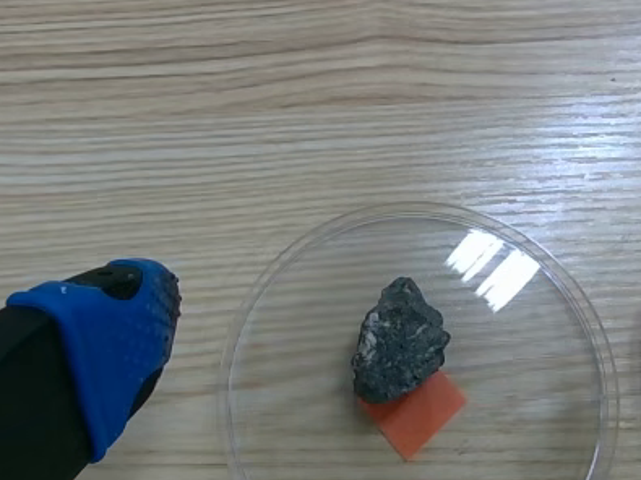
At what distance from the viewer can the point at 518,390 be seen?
0.16 m

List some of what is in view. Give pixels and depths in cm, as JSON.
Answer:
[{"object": "small dark rock", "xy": [400, 342], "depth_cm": 14.5}]

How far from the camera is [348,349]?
16.3 centimetres

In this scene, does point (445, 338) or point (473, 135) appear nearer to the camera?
point (445, 338)

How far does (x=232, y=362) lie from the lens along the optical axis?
164mm

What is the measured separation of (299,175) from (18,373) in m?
0.11

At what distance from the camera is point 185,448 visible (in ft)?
0.52

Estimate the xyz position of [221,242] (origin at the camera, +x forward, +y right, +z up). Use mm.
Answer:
(174, -26, -1)

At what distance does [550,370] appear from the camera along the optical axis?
15.8 centimetres

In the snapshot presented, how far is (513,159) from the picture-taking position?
17.5cm

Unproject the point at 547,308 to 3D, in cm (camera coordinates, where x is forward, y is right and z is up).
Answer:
(16.3, 5.9, -1.8)

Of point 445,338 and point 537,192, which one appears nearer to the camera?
point 445,338

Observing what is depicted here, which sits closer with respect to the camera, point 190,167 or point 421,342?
point 421,342

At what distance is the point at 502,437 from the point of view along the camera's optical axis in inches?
6.06

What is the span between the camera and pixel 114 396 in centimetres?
10.1

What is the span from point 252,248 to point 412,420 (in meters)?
0.06

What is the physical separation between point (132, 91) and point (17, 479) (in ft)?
0.43

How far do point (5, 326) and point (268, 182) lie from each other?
9.9 centimetres
